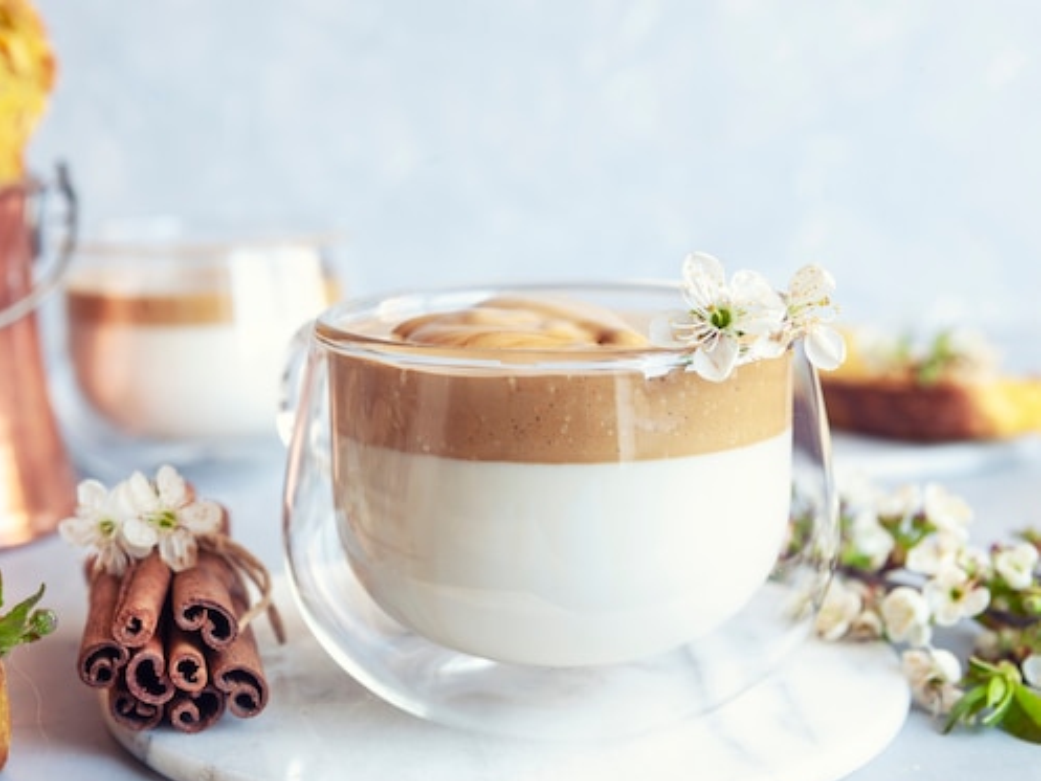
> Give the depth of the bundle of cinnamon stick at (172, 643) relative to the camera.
~44.5 centimeters
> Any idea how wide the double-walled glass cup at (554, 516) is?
~9.8 centimeters
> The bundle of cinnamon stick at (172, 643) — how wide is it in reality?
~3.6 centimeters
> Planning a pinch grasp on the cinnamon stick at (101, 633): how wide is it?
~0.9 centimeters
